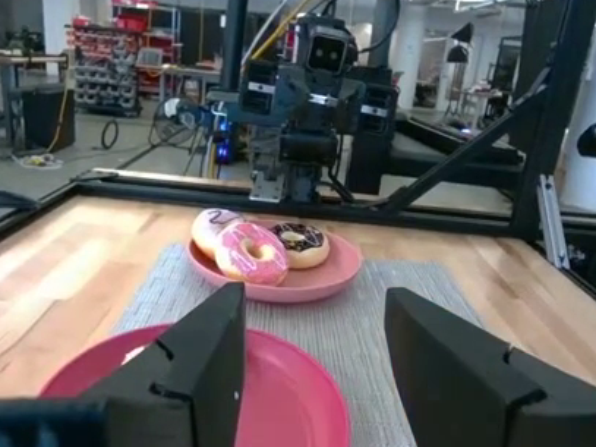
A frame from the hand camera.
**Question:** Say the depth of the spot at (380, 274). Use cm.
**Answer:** 53.9

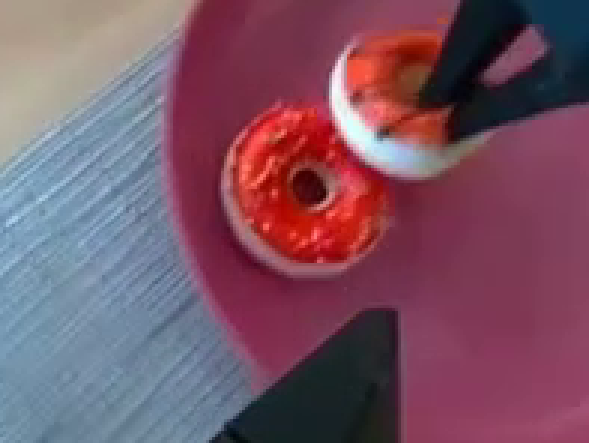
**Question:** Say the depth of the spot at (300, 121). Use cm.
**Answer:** 29.7

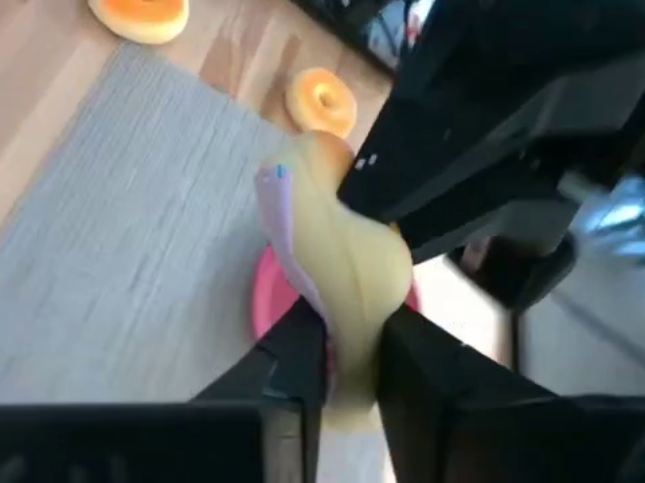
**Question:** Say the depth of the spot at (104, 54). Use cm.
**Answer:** 34.2

